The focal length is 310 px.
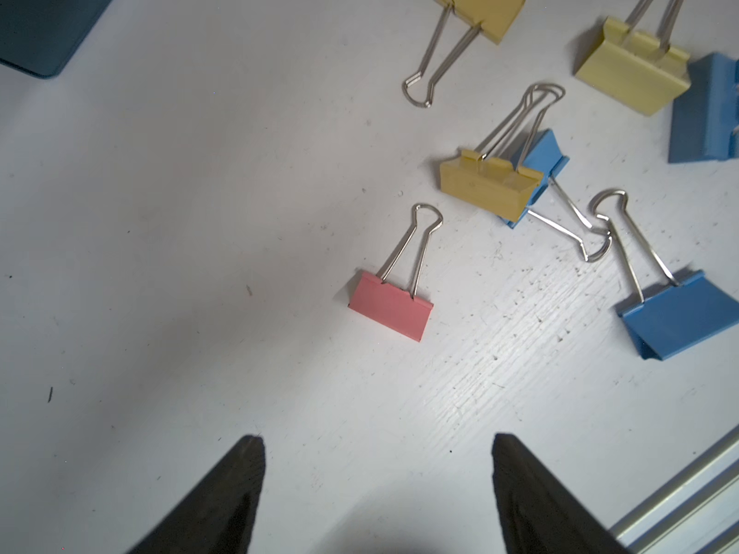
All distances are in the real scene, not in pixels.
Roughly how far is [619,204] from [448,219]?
0.105 meters

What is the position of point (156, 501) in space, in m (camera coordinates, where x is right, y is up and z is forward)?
(-0.172, -0.170, 0.260)

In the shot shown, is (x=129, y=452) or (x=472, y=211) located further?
(x=129, y=452)

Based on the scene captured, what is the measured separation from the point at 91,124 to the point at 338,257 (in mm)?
206

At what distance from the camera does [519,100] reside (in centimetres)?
19.0

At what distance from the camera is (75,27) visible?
20.8 centimetres

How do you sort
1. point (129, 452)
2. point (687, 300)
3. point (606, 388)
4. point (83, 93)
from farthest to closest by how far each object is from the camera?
point (129, 452) > point (83, 93) > point (606, 388) > point (687, 300)

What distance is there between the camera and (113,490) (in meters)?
0.265

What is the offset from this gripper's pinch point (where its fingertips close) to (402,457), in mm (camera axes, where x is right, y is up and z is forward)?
(21, -73, 130)

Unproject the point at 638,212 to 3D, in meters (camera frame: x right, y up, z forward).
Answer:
(0.167, 0.038, 0.187)

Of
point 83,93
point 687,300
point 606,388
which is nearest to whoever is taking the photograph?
point 687,300

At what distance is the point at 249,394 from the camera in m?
0.238

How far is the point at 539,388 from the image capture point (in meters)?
0.207

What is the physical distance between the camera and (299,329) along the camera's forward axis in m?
0.227

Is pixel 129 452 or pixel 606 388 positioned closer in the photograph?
pixel 606 388

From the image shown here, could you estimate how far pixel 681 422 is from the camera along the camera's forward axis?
196 mm

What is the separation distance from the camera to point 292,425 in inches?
9.27

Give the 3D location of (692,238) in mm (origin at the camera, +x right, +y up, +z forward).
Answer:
(198, 22, 184)

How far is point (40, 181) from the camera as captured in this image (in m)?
0.243

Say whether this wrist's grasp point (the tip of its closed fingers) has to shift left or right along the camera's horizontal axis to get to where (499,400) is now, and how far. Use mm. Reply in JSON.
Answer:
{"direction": "right", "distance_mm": 86}

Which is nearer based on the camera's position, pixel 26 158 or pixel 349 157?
pixel 349 157

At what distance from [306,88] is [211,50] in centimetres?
7.3

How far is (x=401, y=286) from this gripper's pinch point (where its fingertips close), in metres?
0.126

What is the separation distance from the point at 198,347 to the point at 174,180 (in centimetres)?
11.6

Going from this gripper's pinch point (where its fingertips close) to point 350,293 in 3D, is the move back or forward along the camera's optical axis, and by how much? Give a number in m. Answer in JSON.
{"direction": "forward", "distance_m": 0.123}

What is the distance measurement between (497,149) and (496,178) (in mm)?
38

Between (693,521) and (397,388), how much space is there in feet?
0.684
